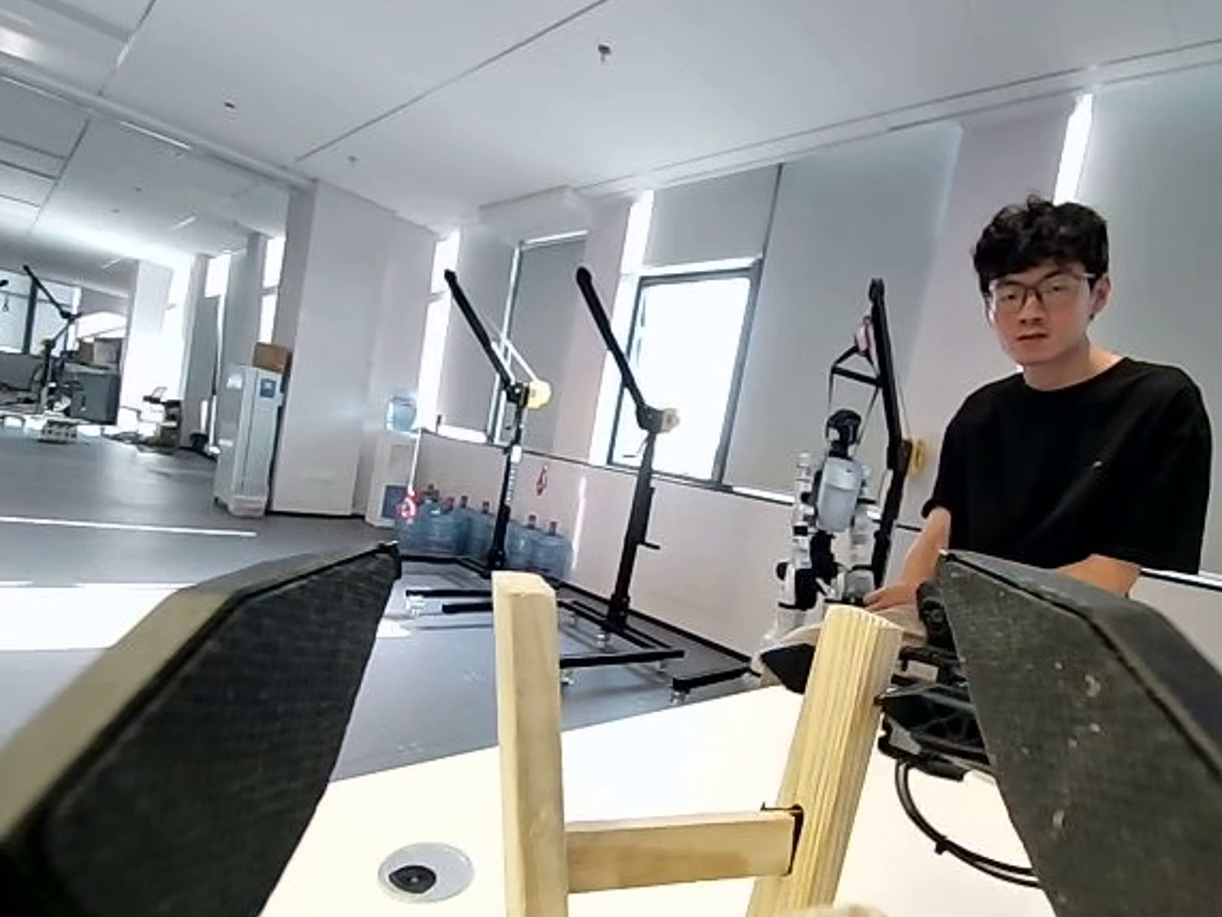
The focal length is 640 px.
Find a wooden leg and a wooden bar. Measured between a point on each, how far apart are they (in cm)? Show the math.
Wooden leg: at (857, 650), depth ≈ 26.5 cm
Wooden bar: at (710, 847), depth ≈ 24.4 cm
Gap across the image ≈ 9.2 cm
Depth gap = 26.5 - 24.4 = 2.1 cm
Distance = √(gap across the image² + depth gap²) = √(9.2² + 2.1²) = 9.4 cm
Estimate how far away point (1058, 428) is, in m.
1.104
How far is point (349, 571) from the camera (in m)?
0.083
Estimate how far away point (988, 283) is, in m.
1.081
